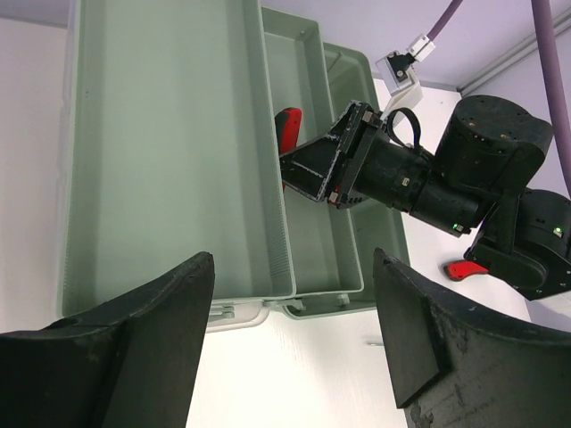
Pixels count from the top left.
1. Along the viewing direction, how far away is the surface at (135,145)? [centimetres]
30.9 cm.
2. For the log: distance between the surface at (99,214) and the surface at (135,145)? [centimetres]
6.9 cm.
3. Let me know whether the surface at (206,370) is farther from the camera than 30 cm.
Yep.
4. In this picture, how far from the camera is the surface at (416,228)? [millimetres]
694 mm.
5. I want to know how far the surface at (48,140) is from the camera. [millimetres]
453 mm.
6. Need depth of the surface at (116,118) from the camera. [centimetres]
30.8 cm.
